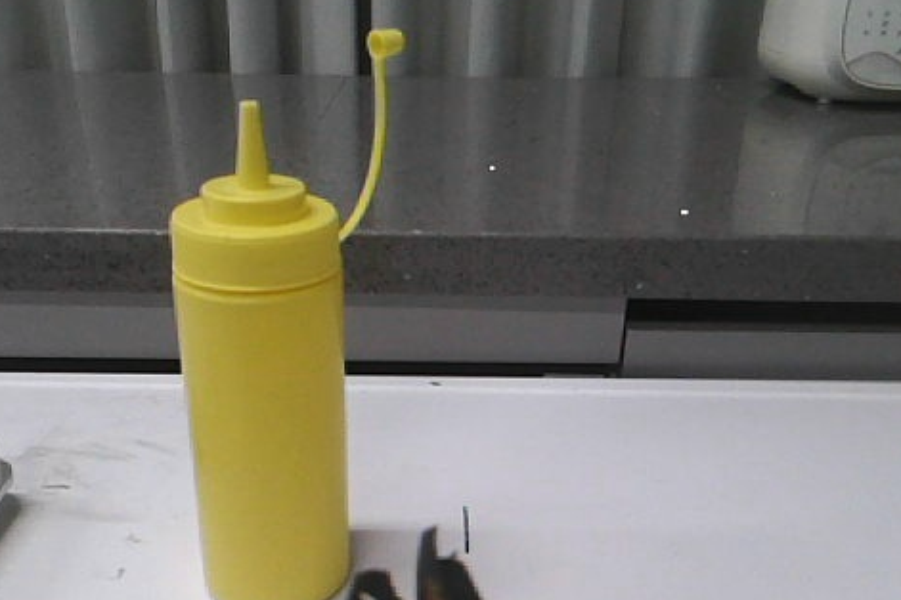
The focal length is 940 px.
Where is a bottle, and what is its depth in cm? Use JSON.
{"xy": [263, 409], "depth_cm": 34.9}
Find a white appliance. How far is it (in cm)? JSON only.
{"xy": [898, 18], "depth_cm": 86.6}
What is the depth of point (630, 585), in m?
0.411
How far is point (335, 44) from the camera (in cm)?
111.5
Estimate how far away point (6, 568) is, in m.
0.421
